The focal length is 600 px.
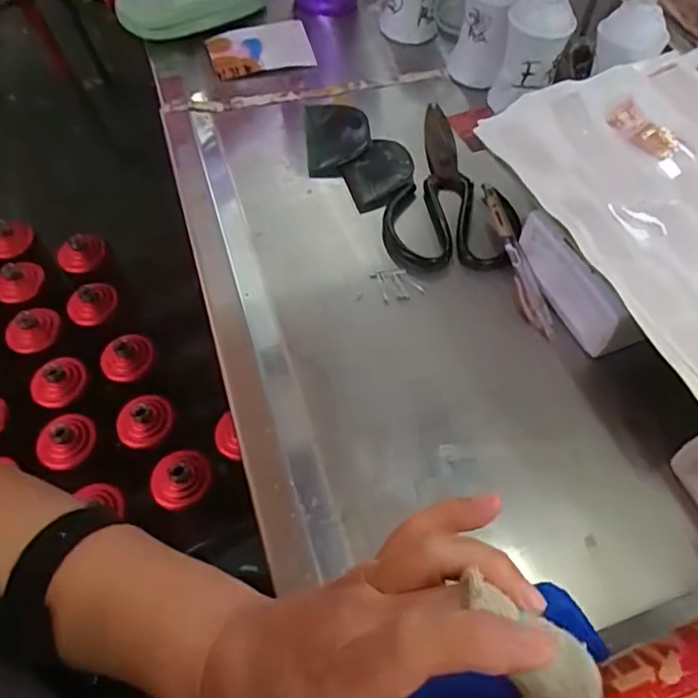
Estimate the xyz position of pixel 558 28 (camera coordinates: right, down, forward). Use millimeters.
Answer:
(169, -260, 478)

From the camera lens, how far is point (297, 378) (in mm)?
399

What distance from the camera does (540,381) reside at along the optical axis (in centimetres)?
40.8

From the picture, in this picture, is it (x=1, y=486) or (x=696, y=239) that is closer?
(x=1, y=486)

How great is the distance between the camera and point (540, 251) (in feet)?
1.383

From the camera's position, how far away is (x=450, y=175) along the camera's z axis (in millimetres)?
496

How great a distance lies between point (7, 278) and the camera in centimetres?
94.5

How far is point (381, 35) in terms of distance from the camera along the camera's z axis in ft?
2.036

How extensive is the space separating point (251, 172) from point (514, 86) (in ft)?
0.813

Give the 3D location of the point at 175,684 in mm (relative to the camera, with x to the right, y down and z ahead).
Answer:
(-74, 144, 265)

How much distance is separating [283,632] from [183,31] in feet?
1.752

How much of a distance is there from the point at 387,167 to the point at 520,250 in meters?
0.136

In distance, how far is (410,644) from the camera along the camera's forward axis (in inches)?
7.32

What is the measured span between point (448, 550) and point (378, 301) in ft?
0.787

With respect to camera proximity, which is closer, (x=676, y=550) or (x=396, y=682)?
(x=396, y=682)

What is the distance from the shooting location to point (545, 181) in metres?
0.417

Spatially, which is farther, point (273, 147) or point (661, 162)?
point (273, 147)

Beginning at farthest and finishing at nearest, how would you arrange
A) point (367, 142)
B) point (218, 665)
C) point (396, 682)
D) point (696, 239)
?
point (367, 142) > point (696, 239) > point (218, 665) > point (396, 682)

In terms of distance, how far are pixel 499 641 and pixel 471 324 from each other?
0.278 metres

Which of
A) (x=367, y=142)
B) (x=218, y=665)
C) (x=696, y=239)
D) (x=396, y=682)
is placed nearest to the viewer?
(x=396, y=682)

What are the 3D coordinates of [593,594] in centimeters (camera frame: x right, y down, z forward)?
(14.0, 14.0, 34.2)

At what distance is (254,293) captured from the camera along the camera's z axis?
430mm

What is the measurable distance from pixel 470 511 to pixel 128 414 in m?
0.664
